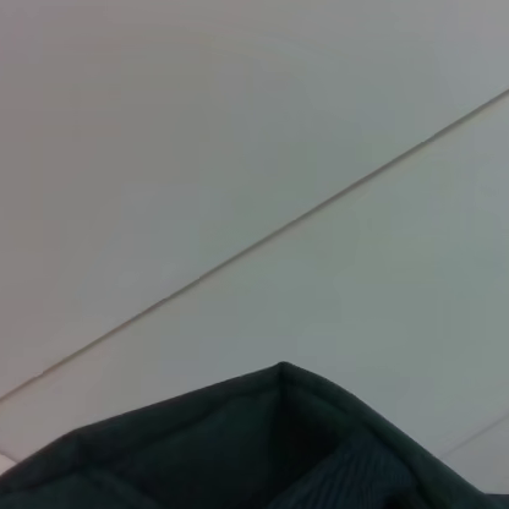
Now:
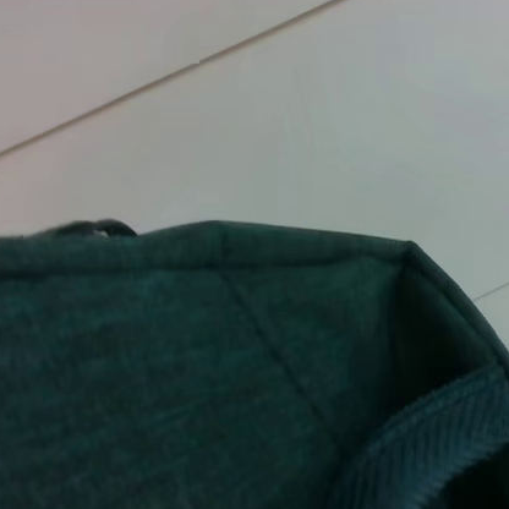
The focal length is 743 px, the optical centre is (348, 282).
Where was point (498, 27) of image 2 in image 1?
[487, 189]
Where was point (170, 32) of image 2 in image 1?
[186, 248]
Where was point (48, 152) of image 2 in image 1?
[87, 360]
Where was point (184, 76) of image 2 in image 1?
[202, 279]
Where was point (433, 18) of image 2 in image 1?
[425, 193]
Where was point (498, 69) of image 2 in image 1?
[494, 221]
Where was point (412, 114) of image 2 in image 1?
[418, 271]
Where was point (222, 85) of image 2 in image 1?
[237, 279]
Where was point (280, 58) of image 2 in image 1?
[288, 249]
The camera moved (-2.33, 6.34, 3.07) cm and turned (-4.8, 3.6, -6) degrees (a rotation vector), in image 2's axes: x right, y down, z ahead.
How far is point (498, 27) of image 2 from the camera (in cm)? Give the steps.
In image 1: (487, 189)
Lens distortion: small
Corrected for the turn = (487, 189) rotated by (4.8, -3.6, 6) degrees = (453, 139)
Parallax in y = 139 − 27 = 112 px
Pixels from centre = 139 − 282 = -143 px
Depth = (focal length × move down − pixels from centre × move ahead) ÷ parallax = (743 × 6.34 − (-143) × 3.07) ÷ 112 = (4710.62 − (-439.01)) ÷ 112 = 5149.63 ÷ 112 = 46.0 cm
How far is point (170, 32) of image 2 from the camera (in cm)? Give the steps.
In image 1: (186, 248)
Lens distortion: small
Corrected for the turn = (186, 248) rotated by (4.8, -3.6, 6) degrees = (143, 165)
Parallax in y = 165 − 32 = 133 px
Pixels from centre = 165 − 282 = -117 px
Depth = (focal length × move down − pixels from centre × move ahead) ÷ parallax = (743 × 6.34 − (-117) × 3.07) ÷ 133 = (4710.62 − (-359.19)) ÷ 133 = 5069.81 ÷ 133 = 38.1 cm
